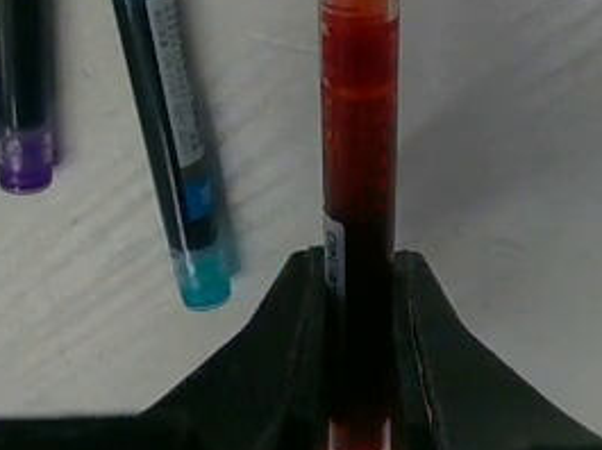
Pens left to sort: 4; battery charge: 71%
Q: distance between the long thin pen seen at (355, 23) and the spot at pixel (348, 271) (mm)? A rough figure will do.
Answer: roughly 36 mm
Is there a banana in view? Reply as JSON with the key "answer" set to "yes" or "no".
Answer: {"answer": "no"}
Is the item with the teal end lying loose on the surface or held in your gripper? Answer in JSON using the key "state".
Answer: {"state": "lying loose on the surface"}
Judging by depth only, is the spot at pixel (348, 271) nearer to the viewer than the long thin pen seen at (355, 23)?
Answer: no
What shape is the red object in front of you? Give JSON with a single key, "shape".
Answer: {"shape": "long thin cylinder"}
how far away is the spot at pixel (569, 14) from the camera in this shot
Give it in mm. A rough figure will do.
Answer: The depth is 138 mm.
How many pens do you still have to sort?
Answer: 4 pens
